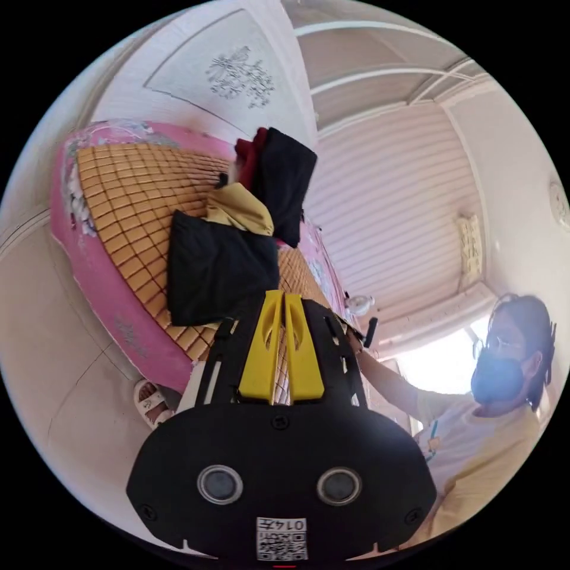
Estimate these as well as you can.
Prompt: What's the z-distance of point <352, 214> from the camera? (Unit: meters) Just the number.
Response: 1.79

Prompt: How far would I have to move to get from point <418, 187> to point <352, 214> in a straight line? (Unit: meters) Just the number.
Response: 0.88

Prompt: closer one? point <338, 204> / point <309, 369>
Response: point <309, 369>

Prompt: Compare the depth of point <410, 331> and point <418, 187>. Which is farther?
Response: point <410, 331>

Prompt: Can you estimate how far point <410, 331> is from point <429, 260>? (Unit: meters) Just the number.
Response: 1.04

Prompt: Could you estimate how far point <358, 221> is from the camera? (Unit: meters) Just the number.
Response: 1.82

Prompt: Could you check if point <429, 260> is closer to the camera than 0.8m?
Response: no

Prompt: Next, the distance between point <358, 221> and point <309, 369>. (Unit: meters) Just the number.
Response: 2.14

